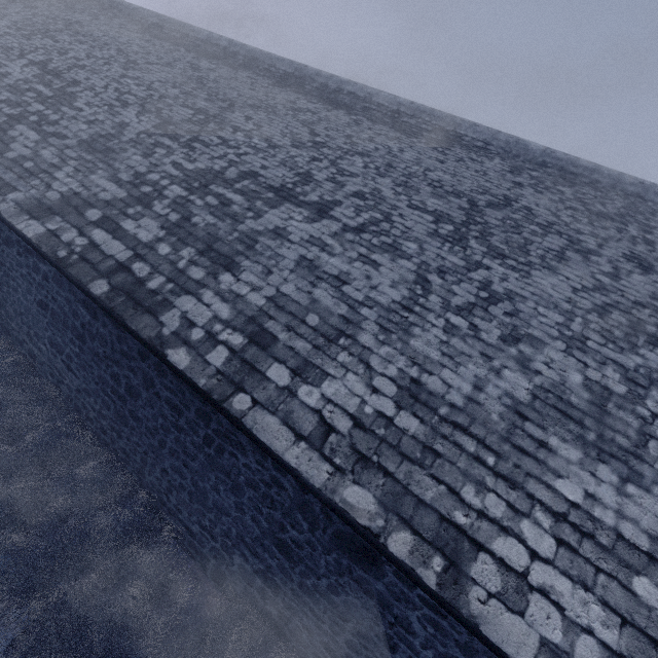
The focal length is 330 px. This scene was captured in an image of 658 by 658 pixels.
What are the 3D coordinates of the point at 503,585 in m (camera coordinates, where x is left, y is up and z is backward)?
(-1.77, -2.61, -3.34)

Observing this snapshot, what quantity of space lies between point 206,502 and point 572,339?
5991 mm

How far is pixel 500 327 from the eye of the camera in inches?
198

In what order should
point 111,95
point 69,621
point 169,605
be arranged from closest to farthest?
point 69,621 < point 169,605 < point 111,95

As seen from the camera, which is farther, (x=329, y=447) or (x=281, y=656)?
(x=281, y=656)

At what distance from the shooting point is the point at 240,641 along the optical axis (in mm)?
4457

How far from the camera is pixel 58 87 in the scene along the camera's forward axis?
9.22 meters

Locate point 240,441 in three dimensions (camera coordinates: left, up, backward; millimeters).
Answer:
(1213, -1536, -4488)

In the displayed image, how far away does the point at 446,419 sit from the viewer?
4250 mm

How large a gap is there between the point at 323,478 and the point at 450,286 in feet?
11.8

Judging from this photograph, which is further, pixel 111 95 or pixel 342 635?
pixel 111 95

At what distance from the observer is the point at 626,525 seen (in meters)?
3.64

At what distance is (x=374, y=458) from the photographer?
3.99 meters

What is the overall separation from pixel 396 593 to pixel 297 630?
1.74 meters

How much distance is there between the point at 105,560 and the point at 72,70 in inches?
515

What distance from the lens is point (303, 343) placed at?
4824 millimetres

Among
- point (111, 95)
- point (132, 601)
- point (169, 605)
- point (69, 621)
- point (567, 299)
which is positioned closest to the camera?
point (69, 621)

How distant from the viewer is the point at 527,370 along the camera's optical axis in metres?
4.64

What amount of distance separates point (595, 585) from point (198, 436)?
196 inches

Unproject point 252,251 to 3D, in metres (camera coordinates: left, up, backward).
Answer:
(1.35, 1.37, -5.82)

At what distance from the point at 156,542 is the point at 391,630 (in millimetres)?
3560

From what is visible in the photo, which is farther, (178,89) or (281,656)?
(178,89)

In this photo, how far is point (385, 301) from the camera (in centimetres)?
526
